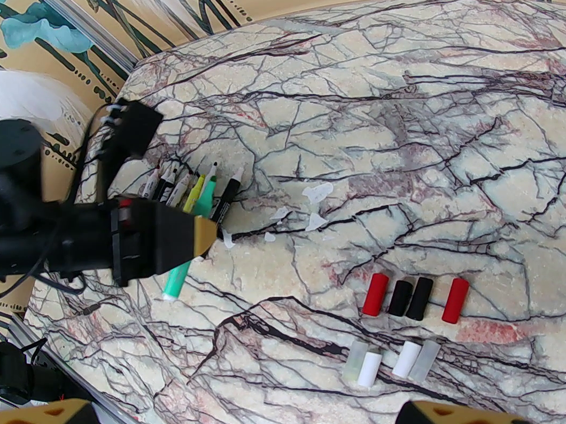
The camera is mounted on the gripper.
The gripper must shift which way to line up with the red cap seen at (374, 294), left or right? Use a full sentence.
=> To reach the red cap seen at (374, 294), the hand has to go right.
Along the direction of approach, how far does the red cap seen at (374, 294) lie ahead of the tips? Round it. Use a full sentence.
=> The remaining forward travel before the fingers are even with the red cap seen at (374, 294) is 18 cm.
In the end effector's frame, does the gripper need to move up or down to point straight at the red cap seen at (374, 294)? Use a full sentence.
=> In the tool frame, the vertical direction toward the red cap seen at (374, 294) is down.
